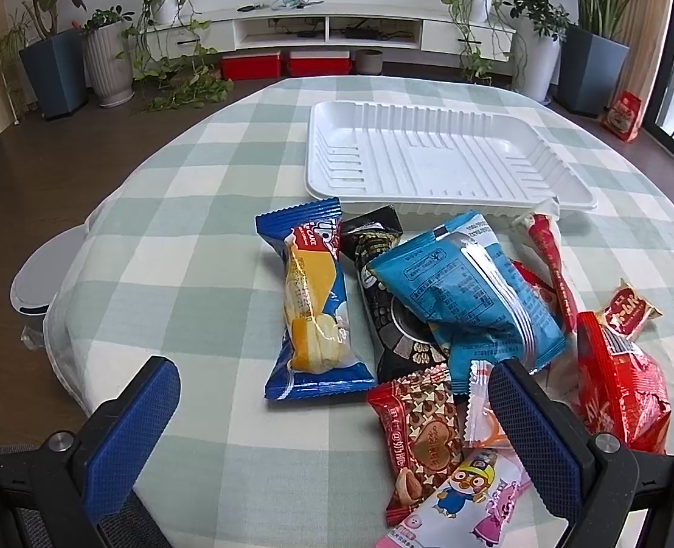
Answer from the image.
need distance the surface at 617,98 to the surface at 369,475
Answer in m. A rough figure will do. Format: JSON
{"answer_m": 2.5}
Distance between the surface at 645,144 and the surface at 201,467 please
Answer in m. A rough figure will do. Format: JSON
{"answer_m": 2.7}
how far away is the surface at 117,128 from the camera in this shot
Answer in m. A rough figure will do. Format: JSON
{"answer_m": 1.6}
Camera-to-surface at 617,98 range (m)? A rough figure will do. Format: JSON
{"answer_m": 1.7}
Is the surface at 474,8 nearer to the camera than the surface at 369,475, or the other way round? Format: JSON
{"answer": "surface at 369,475"}
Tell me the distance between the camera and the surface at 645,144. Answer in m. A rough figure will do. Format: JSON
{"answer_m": 1.7}
